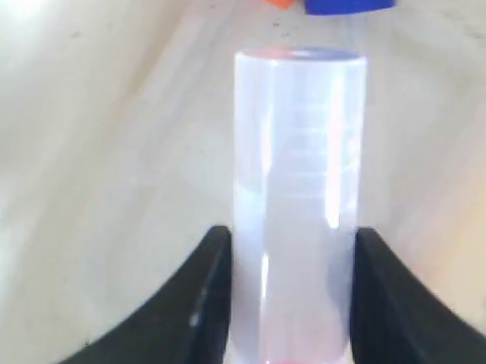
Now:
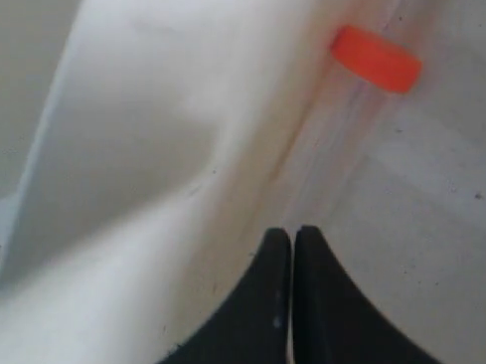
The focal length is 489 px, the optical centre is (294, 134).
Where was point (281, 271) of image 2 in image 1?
on the gripper
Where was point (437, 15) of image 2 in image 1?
[228, 47]
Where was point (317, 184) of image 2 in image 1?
[126, 205]
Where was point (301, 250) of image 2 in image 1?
on the gripper
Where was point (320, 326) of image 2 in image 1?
on the gripper
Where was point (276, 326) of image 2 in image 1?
on the gripper
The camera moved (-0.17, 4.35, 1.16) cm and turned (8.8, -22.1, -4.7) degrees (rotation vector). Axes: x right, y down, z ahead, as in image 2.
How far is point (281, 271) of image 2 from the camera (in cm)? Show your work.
In image 1: it moves with the camera, so can't triangulate
Depth by eye ≈ 9.3 cm
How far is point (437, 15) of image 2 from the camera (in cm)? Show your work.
In image 1: (228, 47)
Lens distortion: small
Corrected for the turn = (228, 47) rotated by (-8.8, 22.1, 4.7) degrees = (424, 125)
Parallax in y = 125 - 15 = 110 px
Pixels from centre = 125 - 134 = -9 px
Depth = (focal length × move down - pixels from centre × move ahead) / parallax = (489 × 4.35 - (-9) × 1.16) / 110 = (2127.15 - (-10.44)) / 110 = 2137.59 / 110 = 19.4 cm
